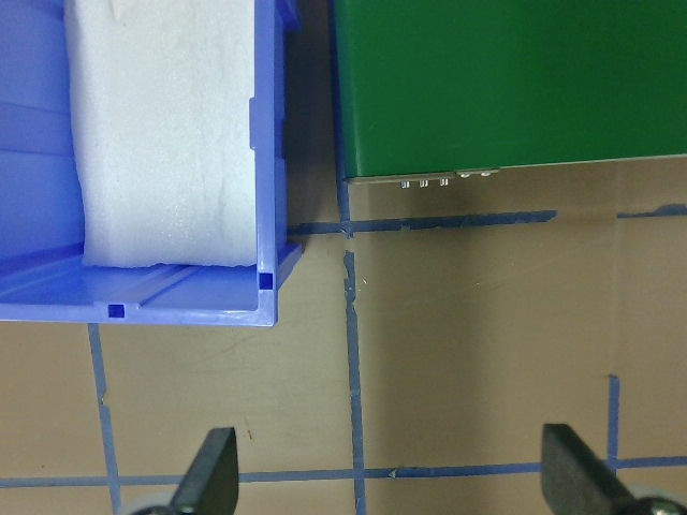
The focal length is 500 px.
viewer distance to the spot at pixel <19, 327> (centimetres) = 47
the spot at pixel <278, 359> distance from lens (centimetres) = 46
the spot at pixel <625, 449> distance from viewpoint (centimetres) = 47
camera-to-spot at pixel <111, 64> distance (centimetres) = 39
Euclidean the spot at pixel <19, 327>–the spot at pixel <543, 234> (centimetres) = 49
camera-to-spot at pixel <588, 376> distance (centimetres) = 46
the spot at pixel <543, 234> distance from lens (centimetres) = 44
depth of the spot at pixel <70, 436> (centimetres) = 48
